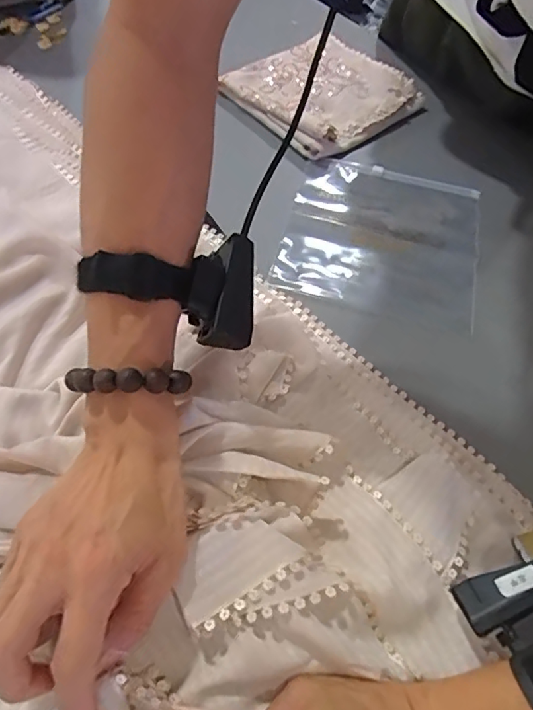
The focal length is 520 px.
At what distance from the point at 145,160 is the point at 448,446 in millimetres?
305

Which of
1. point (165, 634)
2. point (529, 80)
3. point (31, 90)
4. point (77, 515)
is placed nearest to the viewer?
point (77, 515)

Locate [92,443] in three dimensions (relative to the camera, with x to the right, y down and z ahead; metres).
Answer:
(-0.102, 0.052, 0.308)

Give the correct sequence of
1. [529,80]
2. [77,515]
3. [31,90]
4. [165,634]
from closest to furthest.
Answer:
[77,515]
[165,634]
[529,80]
[31,90]

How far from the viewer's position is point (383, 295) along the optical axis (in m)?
0.51

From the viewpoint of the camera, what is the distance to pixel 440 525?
360 mm

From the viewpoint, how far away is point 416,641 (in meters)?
0.33

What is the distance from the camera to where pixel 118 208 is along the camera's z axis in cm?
29.8

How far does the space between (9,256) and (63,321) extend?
7.7 centimetres

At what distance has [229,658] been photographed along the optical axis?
0.30m

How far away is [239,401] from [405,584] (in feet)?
0.52

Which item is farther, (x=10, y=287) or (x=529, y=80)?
(x=529, y=80)

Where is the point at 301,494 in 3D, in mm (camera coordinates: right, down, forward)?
(24, 94, 352)

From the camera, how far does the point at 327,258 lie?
535 millimetres

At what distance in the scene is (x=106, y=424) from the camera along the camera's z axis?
30.3 cm

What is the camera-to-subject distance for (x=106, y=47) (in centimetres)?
29.6

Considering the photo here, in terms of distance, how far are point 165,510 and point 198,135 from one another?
8.82 inches

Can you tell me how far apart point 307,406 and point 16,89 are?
20.64 inches

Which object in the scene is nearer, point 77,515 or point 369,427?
point 77,515

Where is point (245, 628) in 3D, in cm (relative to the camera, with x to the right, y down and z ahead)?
(-1.2, 15.8, 30.3)

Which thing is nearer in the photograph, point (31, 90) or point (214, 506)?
point (214, 506)

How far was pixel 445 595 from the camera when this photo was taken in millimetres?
341

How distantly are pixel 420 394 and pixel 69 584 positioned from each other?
306mm
